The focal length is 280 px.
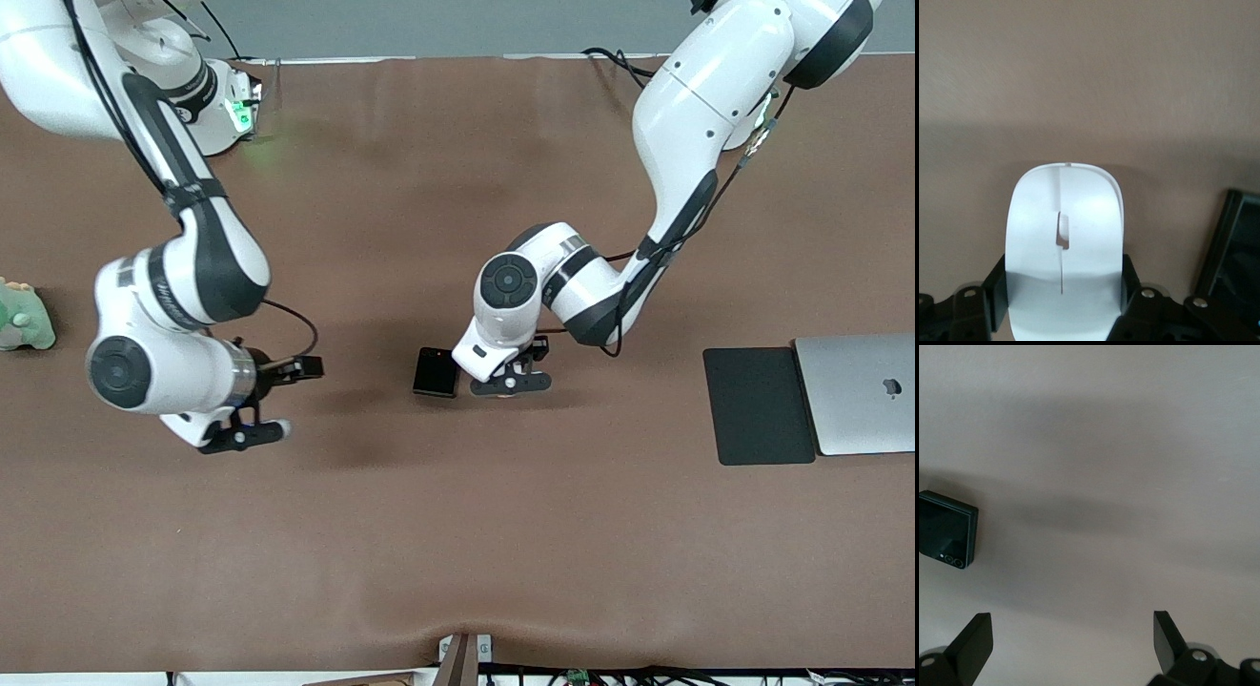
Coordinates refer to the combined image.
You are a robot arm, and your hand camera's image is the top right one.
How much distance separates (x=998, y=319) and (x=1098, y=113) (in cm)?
11.7

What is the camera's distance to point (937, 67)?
15.6 cm

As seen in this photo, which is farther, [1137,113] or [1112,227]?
[1137,113]

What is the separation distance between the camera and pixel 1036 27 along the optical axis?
0.15 m

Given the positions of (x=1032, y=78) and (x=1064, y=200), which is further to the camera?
(x=1032, y=78)

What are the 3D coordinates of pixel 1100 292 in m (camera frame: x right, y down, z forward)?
(0.005, 0.058, 0.130)

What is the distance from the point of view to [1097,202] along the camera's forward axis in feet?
0.42

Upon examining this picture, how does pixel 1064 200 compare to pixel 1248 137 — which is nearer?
pixel 1064 200

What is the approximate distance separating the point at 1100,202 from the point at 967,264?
0.11 m

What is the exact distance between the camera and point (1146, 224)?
168 mm

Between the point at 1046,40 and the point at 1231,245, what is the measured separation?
0.16 m

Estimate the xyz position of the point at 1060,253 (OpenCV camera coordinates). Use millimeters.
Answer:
(-13, 39, 128)

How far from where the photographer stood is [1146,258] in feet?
0.56

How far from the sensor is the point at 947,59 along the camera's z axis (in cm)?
15.5

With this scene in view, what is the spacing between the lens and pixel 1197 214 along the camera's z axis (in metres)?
0.17

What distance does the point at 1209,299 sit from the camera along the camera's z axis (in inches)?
4.27

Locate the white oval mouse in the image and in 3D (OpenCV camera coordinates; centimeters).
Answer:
(1065, 252), at (-1.1, 3.8, 12.7)

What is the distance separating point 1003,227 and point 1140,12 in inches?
5.81
